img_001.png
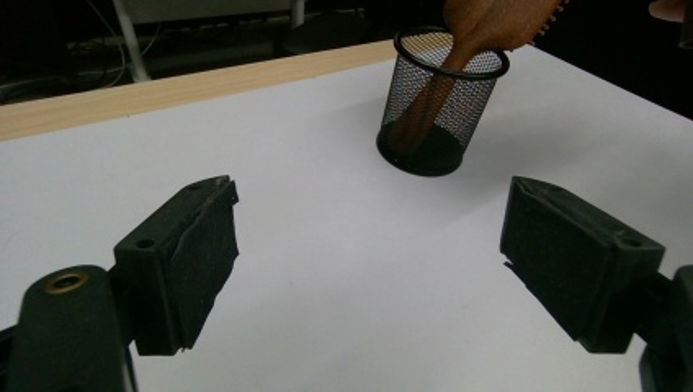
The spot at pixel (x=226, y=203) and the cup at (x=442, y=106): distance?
21.3cm.
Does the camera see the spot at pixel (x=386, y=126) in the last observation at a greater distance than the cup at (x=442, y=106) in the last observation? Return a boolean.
True
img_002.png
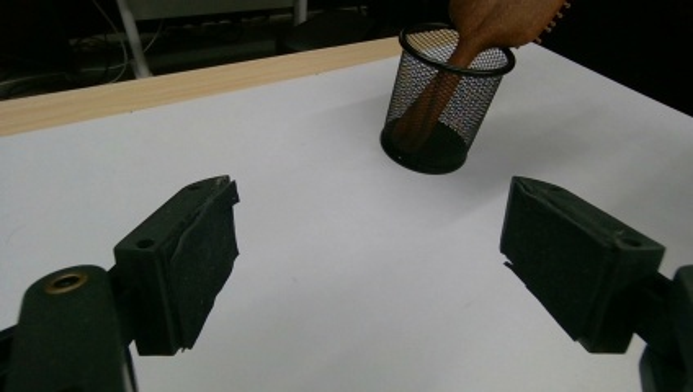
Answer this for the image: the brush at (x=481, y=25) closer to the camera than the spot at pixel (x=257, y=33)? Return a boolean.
True
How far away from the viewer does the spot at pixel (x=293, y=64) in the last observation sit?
46.6cm.
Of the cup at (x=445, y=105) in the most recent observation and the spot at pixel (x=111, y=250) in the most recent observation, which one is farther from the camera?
The cup at (x=445, y=105) in the most recent observation.
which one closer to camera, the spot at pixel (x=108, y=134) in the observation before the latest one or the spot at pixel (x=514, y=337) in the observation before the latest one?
The spot at pixel (x=514, y=337) in the observation before the latest one.
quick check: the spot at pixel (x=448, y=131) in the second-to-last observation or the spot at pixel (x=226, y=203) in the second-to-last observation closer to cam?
The spot at pixel (x=226, y=203) in the second-to-last observation.
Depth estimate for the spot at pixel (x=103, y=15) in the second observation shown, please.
150.2cm.
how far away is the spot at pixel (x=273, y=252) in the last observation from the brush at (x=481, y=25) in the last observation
23.5cm.
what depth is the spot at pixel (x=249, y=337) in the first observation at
19.8cm.
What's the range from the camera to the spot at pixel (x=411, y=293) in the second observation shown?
22.8cm.
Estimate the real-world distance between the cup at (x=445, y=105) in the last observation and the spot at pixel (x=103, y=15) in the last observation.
180.5cm.
